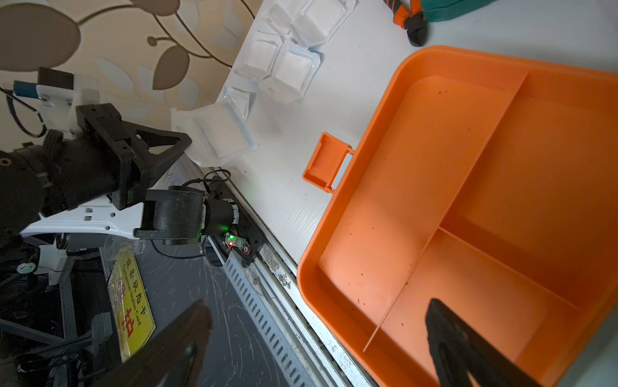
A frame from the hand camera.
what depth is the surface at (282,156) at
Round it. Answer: About 0.39 m
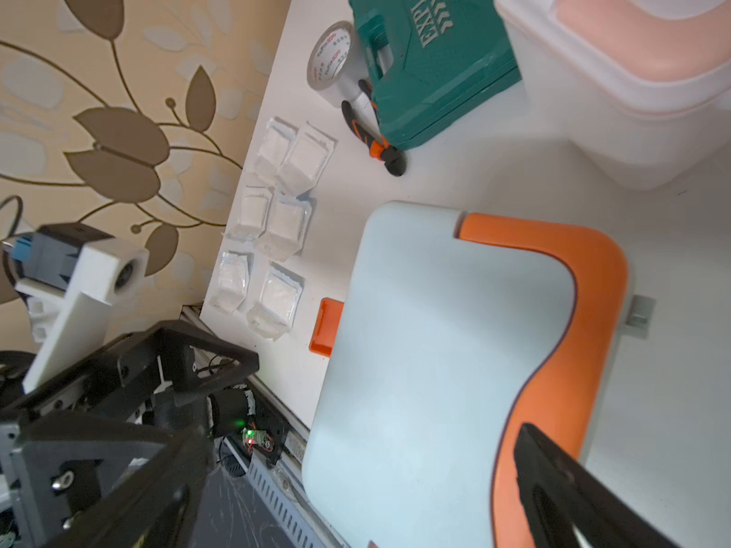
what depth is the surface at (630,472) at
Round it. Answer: About 0.24 m
